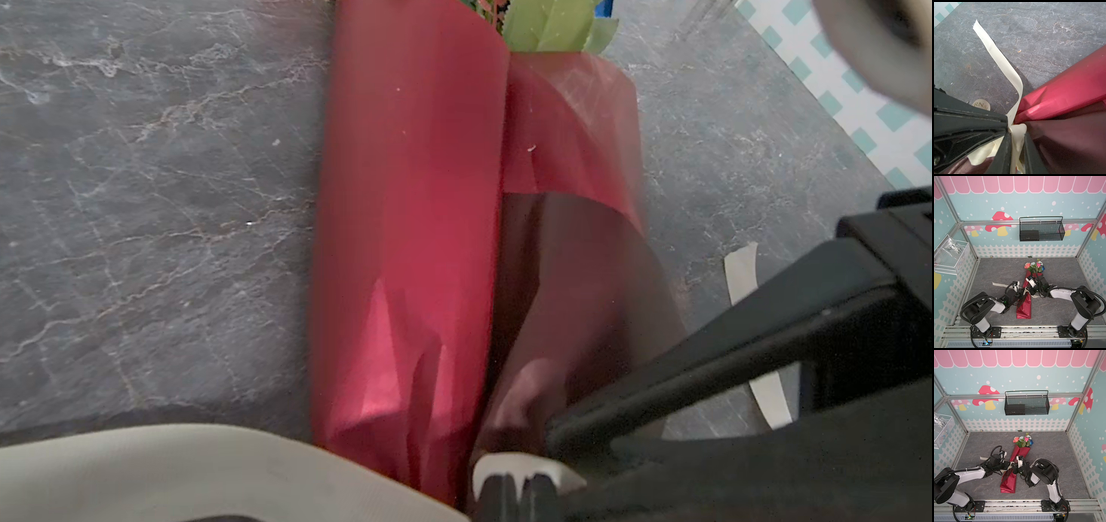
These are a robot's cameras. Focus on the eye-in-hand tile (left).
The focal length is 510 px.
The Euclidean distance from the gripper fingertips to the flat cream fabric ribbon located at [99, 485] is 97 mm.
